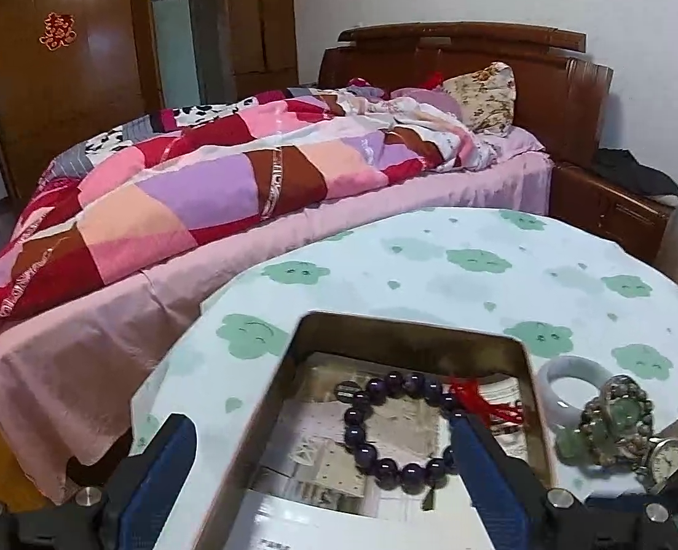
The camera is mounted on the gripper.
Tell me which of the spot at (273, 94) and the spot at (519, 328) is more distant from the lens.
Of the spot at (273, 94) and the spot at (519, 328), the one farther from the camera is the spot at (273, 94).
The spot at (592, 174) is how far from the camera?
The depth of the spot at (592, 174) is 1254 millimeters.
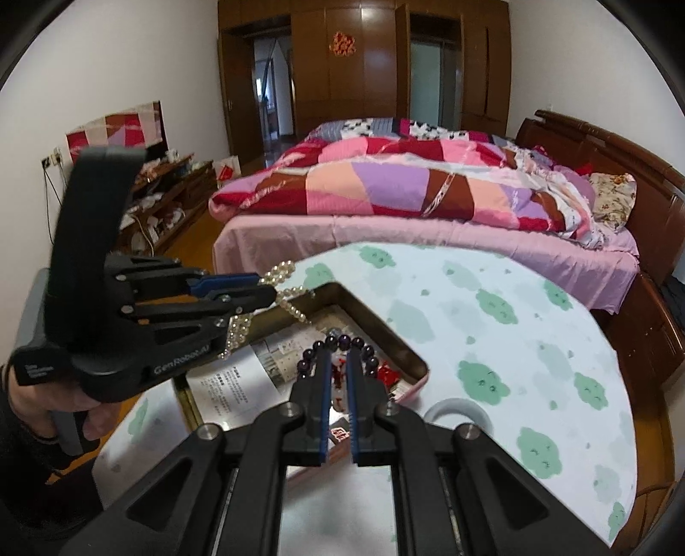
Tell me which of the spot at (446, 271) and the spot at (360, 133) is more distant from the lens.
Of the spot at (446, 271) and the spot at (360, 133), the one farther from the camera is the spot at (360, 133).
The spot at (315, 84) is how far from the camera?
The depth of the spot at (315, 84) is 2331 millimeters.
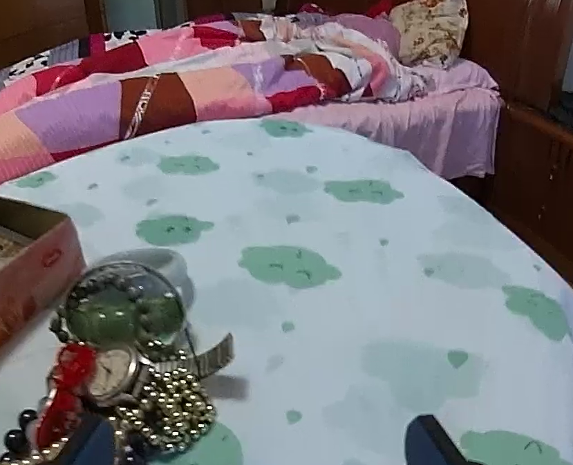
Tell me which of the spot at (446, 200) and the spot at (462, 304) is more distant from the lens.
Of the spot at (446, 200) and the spot at (462, 304), the one farther from the camera is the spot at (446, 200).
The spot at (49, 102) is how far from the camera?
The depth of the spot at (49, 102) is 873 millimeters.
